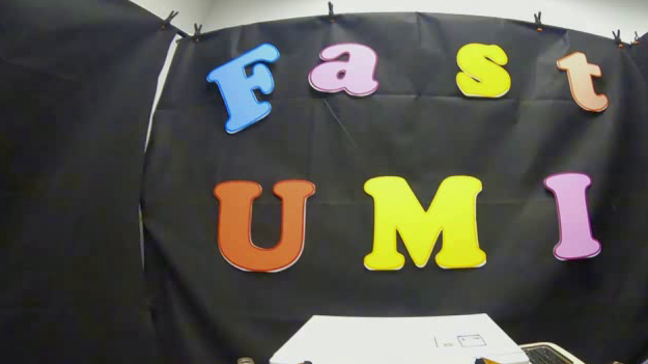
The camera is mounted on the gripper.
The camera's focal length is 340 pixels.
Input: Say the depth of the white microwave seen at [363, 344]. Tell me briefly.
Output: The white microwave seen at [363, 344] appears at a camera distance of 19.1 in.
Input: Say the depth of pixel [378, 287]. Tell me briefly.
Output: Pixel [378, 287] appears at a camera distance of 33.2 in.
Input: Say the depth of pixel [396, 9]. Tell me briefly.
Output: Pixel [396, 9] appears at a camera distance of 45.4 in.
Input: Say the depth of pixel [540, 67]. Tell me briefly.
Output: Pixel [540, 67] appears at a camera distance of 35.5 in.
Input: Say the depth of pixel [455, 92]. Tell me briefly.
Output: Pixel [455, 92] appears at a camera distance of 37.2 in.
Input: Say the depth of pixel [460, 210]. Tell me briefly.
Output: Pixel [460, 210] appears at a camera distance of 33.6 in.
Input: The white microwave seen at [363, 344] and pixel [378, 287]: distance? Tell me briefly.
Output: The distance separating the white microwave seen at [363, 344] and pixel [378, 287] is roughly 14.6 in.
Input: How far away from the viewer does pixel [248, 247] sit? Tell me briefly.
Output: The z-distance from the camera to pixel [248, 247] is 35.9 in.
